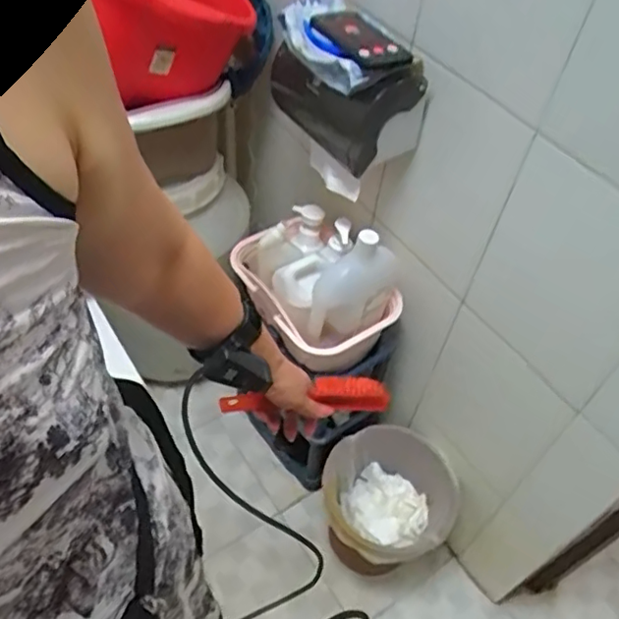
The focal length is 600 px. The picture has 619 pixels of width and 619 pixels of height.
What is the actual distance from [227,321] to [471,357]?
0.593 metres

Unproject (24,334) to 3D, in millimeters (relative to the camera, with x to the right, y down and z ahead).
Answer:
(-117, 10, 247)

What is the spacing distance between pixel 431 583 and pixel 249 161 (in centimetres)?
104.5

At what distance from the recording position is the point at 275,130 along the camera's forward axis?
1273mm

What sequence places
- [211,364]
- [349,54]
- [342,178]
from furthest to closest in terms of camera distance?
[342,178]
[349,54]
[211,364]

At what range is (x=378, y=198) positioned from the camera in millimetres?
1065

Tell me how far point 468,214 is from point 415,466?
0.575 meters

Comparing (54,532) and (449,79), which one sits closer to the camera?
(54,532)

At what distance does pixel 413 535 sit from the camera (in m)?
1.197

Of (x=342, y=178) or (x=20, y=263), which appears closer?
(x=20, y=263)

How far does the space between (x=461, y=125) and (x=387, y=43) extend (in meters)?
0.149

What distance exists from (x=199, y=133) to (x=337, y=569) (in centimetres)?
95.9

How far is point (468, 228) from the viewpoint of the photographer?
912 millimetres

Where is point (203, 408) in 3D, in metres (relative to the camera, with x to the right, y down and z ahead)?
(-0.262, 0.245, 1.488)

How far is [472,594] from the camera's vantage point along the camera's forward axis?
1326 mm

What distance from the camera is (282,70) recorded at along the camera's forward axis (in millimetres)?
905

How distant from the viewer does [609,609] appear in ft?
4.207

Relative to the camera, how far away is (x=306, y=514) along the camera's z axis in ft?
4.491

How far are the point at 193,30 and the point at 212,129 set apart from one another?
0.836 ft

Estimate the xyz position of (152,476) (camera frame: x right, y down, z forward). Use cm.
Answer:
(-12.0, 12.7, 45.9)

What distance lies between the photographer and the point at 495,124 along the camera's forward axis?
0.773m

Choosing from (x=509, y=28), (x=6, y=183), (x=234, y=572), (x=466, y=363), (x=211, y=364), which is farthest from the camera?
(x=234, y=572)

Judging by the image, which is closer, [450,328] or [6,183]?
[6,183]
